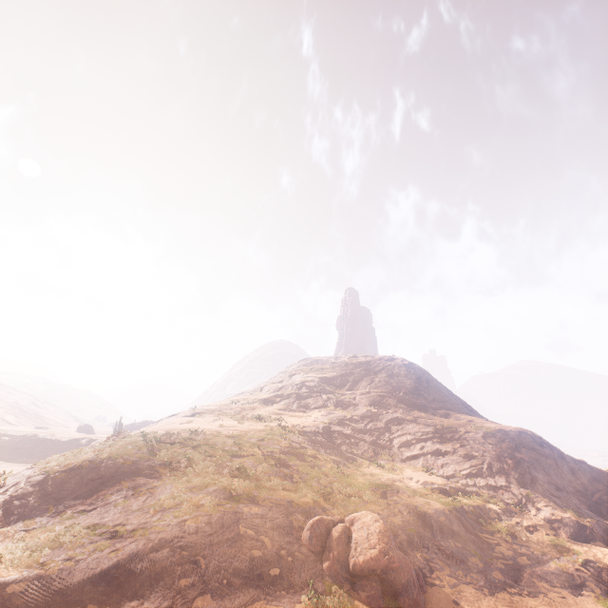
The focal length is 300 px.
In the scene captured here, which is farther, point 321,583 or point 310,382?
point 310,382

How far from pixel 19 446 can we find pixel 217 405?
43224mm

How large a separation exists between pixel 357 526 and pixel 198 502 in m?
8.35

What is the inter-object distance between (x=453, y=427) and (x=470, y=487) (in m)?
10.3

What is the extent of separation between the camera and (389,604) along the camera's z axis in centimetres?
1290

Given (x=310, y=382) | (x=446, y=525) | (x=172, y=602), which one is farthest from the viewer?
(x=310, y=382)

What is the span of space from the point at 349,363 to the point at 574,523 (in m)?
37.9

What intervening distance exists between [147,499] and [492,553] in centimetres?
1998

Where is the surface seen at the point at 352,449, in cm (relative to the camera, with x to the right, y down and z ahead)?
(494, 1471, 3067)

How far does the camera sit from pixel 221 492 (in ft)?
55.8

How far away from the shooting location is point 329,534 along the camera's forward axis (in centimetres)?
1548

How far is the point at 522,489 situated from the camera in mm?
26125

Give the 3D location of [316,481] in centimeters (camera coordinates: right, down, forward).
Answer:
(90, 1248, 2141)

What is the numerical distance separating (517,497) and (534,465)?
687cm

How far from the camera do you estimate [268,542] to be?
47.3 feet

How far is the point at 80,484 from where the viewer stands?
1656 cm

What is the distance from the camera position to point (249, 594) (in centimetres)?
1209

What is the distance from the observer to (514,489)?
26.0m

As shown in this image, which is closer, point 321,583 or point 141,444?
point 321,583

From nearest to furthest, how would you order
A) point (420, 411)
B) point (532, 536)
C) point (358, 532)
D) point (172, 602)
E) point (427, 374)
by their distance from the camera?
1. point (172, 602)
2. point (358, 532)
3. point (532, 536)
4. point (420, 411)
5. point (427, 374)

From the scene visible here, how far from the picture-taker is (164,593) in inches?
457

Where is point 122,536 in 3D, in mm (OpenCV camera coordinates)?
(-8172, 10434, 13656)

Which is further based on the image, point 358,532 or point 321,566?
point 358,532
